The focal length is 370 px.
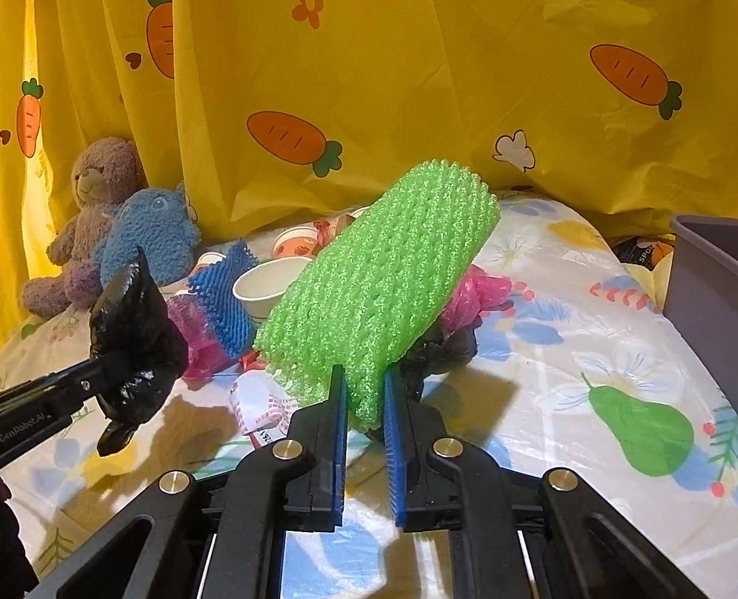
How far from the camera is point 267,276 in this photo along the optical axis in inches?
11.58

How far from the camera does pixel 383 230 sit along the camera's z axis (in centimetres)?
15.1

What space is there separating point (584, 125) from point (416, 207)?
1.519 ft

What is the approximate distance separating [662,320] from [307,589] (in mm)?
319

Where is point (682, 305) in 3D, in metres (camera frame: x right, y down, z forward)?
(0.254, 0.008, 0.222)

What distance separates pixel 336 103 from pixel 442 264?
1.539 ft

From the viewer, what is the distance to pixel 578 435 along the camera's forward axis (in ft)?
0.62

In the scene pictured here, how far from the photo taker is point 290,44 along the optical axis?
469mm

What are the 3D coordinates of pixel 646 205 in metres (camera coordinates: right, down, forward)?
(0.436, -0.143, 0.451)

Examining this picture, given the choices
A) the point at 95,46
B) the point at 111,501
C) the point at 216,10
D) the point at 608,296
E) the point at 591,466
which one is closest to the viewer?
the point at 591,466

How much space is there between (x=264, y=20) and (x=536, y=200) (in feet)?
1.64

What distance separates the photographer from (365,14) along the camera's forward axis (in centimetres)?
37.5

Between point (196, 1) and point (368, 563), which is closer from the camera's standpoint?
point (368, 563)

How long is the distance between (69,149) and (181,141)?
0.41 m

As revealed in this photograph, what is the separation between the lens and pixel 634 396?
0.20 meters

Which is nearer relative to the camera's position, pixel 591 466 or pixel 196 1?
pixel 591 466

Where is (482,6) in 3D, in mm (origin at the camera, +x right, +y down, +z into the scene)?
(149, -376, 355)

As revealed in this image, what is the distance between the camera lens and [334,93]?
1.620 ft

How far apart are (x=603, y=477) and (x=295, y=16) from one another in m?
0.65

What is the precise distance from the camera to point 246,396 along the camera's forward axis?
0.705 feet

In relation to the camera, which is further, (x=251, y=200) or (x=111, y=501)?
(x=251, y=200)

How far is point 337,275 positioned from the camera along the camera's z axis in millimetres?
144

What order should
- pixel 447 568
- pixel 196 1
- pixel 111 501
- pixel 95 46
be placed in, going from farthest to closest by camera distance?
pixel 95 46 → pixel 196 1 → pixel 111 501 → pixel 447 568
